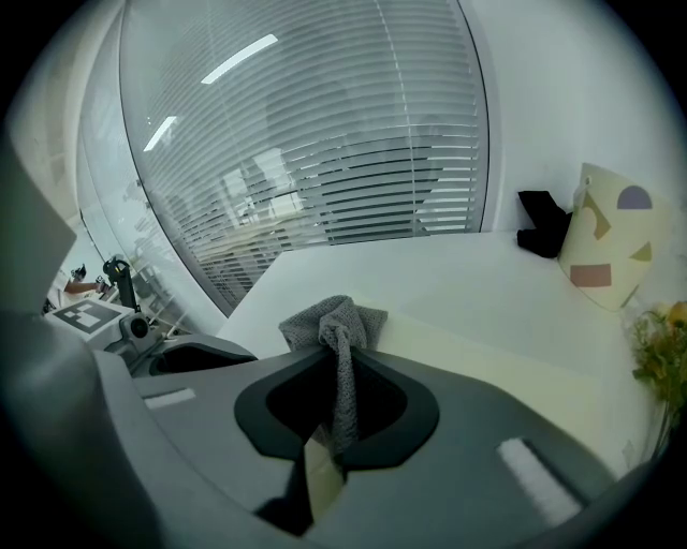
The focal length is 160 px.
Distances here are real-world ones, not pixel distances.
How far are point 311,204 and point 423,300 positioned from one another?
12.68 inches

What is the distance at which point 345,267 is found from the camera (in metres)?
0.30

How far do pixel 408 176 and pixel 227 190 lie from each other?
0.47m

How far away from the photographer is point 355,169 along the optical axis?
1.018 feet

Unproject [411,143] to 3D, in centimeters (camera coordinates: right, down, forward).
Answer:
(13.1, -25.0, 25.7)

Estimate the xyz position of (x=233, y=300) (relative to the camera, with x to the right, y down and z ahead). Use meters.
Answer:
(-0.574, 0.159, 0.734)

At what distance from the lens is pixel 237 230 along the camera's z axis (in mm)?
452

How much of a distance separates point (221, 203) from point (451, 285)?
1.967 feet

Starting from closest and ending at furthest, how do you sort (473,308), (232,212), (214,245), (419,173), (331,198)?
1. (473,308)
2. (419,173)
3. (331,198)
4. (232,212)
5. (214,245)

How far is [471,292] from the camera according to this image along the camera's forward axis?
0.19 meters

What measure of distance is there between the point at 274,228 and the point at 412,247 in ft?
1.20

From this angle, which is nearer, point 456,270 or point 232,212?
point 456,270

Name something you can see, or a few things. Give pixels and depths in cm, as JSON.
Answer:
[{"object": "cloth", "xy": [334, 322], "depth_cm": 10.7}, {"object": "board", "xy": [482, 358], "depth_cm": 12.1}]

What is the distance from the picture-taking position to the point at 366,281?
0.26 meters

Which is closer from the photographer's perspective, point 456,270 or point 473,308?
point 473,308

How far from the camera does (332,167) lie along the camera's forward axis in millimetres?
314

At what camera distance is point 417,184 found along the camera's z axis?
30.6 centimetres

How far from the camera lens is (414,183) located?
0.31m
